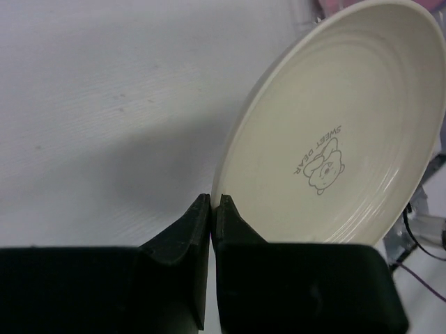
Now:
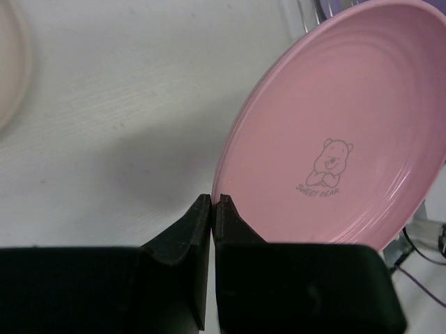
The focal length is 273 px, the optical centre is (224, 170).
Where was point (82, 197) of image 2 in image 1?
[73, 163]
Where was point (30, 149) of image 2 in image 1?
[17, 107]
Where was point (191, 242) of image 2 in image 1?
on the gripper
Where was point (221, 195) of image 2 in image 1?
on the gripper
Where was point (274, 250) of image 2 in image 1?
on the gripper
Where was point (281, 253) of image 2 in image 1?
on the gripper
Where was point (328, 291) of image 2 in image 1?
on the gripper
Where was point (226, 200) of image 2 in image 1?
on the gripper
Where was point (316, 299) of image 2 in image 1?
on the gripper
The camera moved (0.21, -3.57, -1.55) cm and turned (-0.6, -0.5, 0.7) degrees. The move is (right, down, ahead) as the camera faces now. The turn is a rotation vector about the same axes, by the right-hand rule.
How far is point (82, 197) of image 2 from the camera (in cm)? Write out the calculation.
Same point in image 1: (73, 163)
Lens distortion: small
With the camera's turn undone = (73, 163) rotated by (0.6, 0.5, -0.7) degrees = (76, 162)
Parallax in y = 162 − 197 = -35 px
Pixels from centre = 162 − 170 = -8 px
Depth = (focal length × move down − pixels from centre × move ahead) / parallax = (273 × (-3.57) − (-8) × (-1.55)) / (-35) = (-974.61 − 12.4) / (-35) = -987.01 / (-35) = 28.2 cm
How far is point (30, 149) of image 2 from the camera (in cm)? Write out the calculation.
Same point in image 1: (17, 107)
Lens distortion: small
With the camera's turn undone = (17, 107) rotated by (0.6, 0.5, -0.7) degrees = (19, 107)
Parallax in y = 107 − 149 = -42 px
Pixels from centre = 107 − 170 = -63 px
Depth = (focal length × move down − pixels from centre × move ahead) / parallax = (273 × (-3.57) − (-63) × (-1.55)) / (-42) = (-974.61 − 97.65) / (-42) = -1072.26 / (-42) = 25.5 cm
